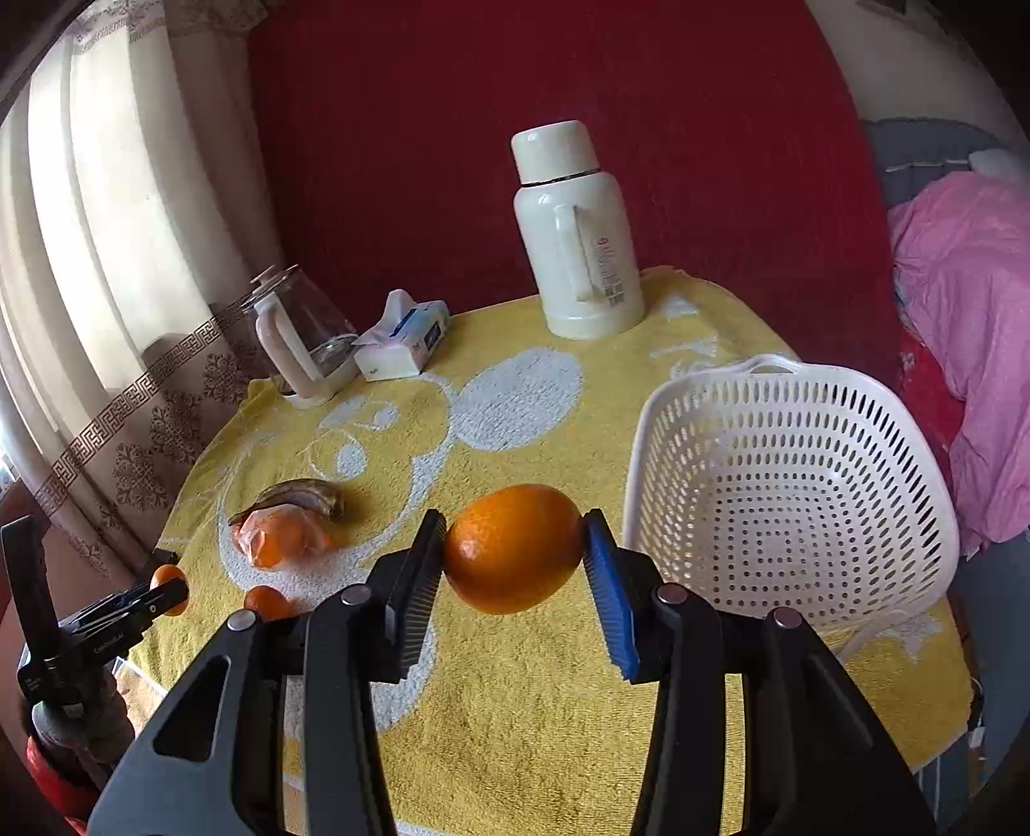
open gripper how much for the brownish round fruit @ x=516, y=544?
about 4.3 cm
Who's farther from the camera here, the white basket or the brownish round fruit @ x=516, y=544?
the white basket
